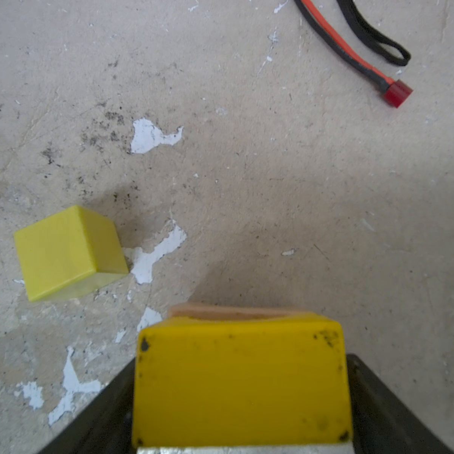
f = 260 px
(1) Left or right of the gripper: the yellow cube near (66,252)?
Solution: Left.
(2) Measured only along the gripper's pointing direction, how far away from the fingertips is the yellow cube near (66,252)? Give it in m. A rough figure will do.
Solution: About 0.03 m.
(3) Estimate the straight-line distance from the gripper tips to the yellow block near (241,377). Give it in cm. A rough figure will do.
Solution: About 3 cm.
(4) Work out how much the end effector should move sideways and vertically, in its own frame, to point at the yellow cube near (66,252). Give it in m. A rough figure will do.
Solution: Left: 0.07 m; up: 0.03 m.
